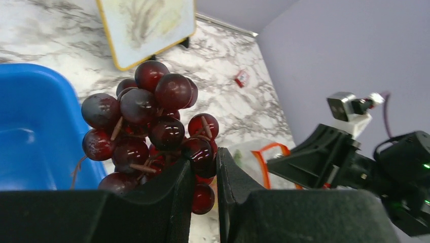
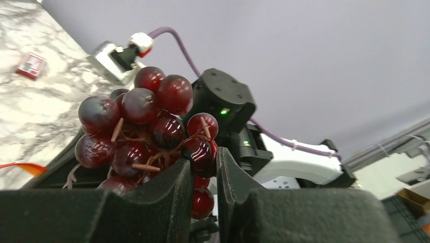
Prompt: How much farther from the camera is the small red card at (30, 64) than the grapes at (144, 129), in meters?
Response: 0.373m

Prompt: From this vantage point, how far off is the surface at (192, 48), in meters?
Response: 0.666m

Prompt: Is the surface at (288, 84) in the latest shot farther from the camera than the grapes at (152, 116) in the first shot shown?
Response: yes

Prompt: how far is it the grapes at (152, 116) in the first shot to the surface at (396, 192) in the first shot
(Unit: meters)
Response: 0.394m

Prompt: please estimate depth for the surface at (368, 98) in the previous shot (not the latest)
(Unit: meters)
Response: 0.319m

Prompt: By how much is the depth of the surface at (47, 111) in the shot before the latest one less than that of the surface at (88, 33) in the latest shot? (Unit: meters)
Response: 0.415m

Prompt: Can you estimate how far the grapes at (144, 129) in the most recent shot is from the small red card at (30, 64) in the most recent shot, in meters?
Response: 0.560m

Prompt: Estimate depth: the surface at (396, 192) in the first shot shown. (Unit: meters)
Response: 0.335m

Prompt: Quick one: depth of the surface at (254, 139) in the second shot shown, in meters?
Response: 0.328m

